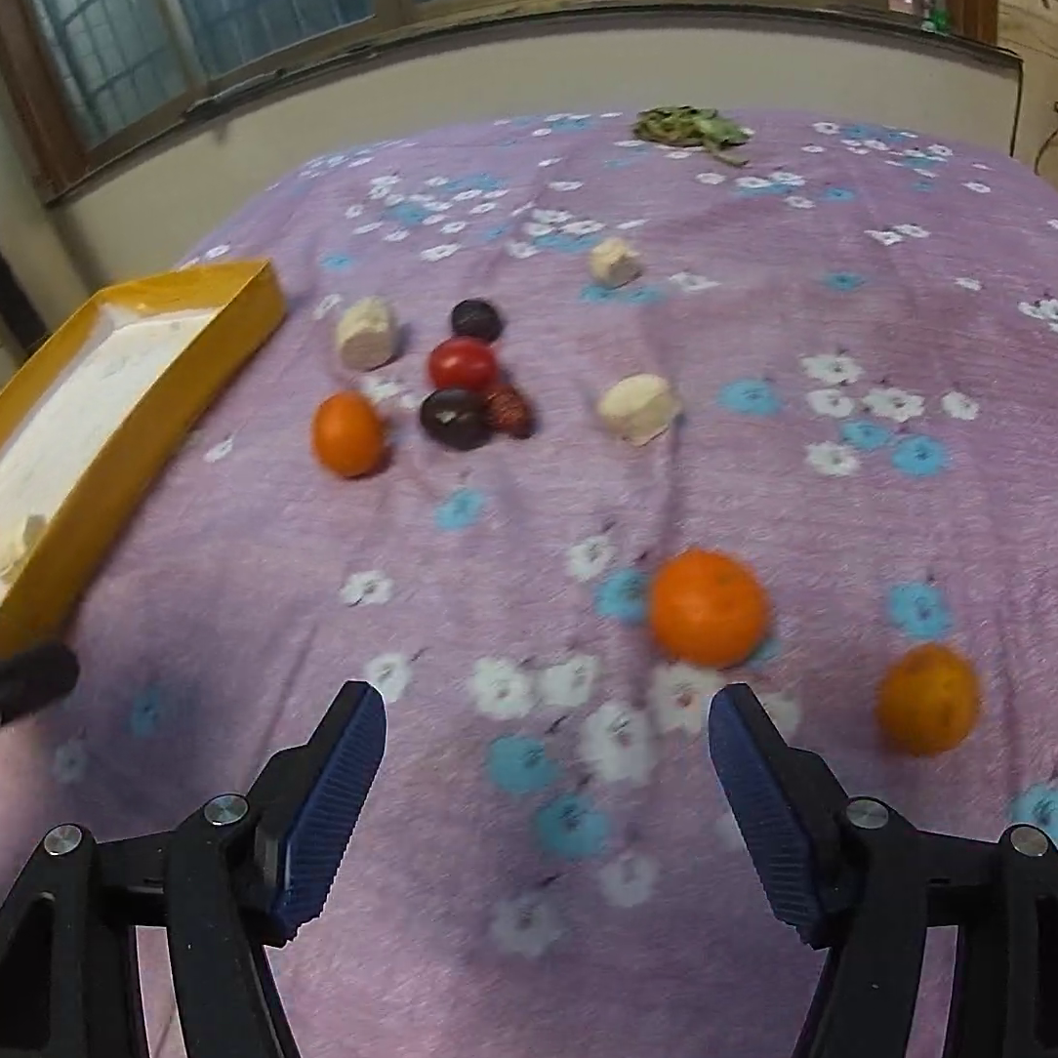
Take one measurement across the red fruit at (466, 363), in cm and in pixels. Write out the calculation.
Actual span ≈ 3.1 cm
Edges: (427, 361), (498, 365)
Span in the image = √((498 − 427)² + (365 − 361)²) = 71 px
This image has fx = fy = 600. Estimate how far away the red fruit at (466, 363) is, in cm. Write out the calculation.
Distance = focal length × actual span ÷ span in the image = 600 × 3.1 ÷ 71 = 26.2 cm
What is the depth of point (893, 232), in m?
0.318
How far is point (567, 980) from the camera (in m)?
0.124
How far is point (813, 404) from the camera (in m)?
0.231
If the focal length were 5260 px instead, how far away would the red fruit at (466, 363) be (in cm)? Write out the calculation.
Distance = focal length × actual span ÷ span in the image = 5260 × 3.1 ÷ 71 = 229.7 cm
